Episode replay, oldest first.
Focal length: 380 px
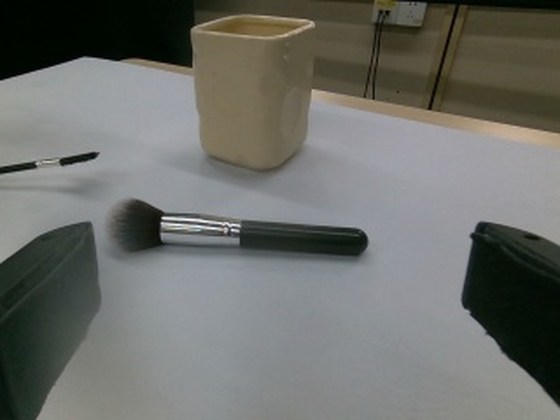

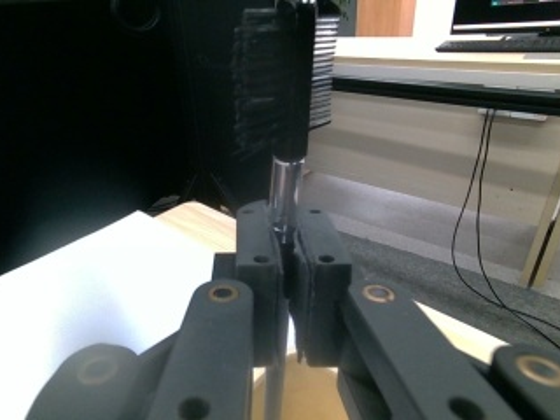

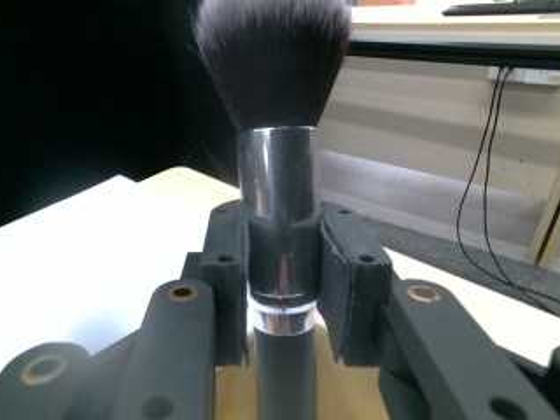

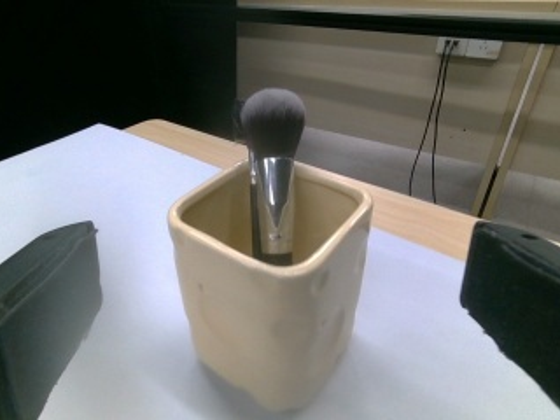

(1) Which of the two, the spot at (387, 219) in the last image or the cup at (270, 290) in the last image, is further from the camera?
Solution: Probably the spot at (387, 219) in the last image.
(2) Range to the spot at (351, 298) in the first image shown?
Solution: Around 0.213 m.
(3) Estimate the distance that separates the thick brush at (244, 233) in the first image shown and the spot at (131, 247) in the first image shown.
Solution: It comes to 0.073 m.
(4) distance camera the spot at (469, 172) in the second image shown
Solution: 1.309 m from the camera.
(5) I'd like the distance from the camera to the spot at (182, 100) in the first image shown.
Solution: Approximately 0.462 m.
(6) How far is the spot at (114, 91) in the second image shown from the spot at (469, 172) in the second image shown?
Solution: roughly 1.131 m
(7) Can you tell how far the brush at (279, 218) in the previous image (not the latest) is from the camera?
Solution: It's roughly 0.083 m from the lens.
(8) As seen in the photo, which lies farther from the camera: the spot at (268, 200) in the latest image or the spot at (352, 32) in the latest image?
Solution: That would be the spot at (352, 32) in the latest image.
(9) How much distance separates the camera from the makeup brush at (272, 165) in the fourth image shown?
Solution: Around 0.201 m.
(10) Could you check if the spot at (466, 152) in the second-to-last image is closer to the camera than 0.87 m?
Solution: No.
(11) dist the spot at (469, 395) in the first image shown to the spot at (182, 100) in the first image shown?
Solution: Approximately 0.415 m.
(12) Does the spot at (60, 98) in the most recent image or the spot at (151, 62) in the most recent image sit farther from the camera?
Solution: Probably the spot at (151, 62) in the most recent image.
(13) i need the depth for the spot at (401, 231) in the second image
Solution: The spot at (401, 231) in the second image sits about 1.652 m away.
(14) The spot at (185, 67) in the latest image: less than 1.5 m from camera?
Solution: Yes.
